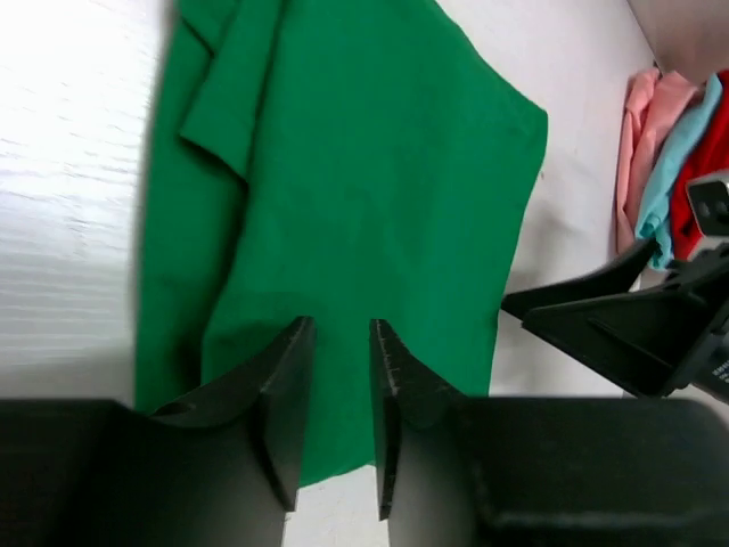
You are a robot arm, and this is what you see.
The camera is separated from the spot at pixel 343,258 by 0.207 m.
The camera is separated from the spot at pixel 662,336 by 0.261 m.
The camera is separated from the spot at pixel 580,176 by 0.427 m.
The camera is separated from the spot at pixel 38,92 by 0.127 m.
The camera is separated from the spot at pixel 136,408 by 0.153 m.
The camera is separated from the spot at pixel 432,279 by 0.259 m.
